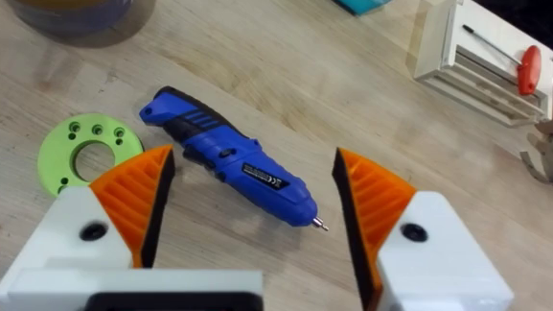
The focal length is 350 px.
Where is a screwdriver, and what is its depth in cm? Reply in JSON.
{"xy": [232, 155], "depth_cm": 33.6}
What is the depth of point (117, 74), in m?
0.362
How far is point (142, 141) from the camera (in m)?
0.358
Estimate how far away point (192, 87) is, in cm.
38.3
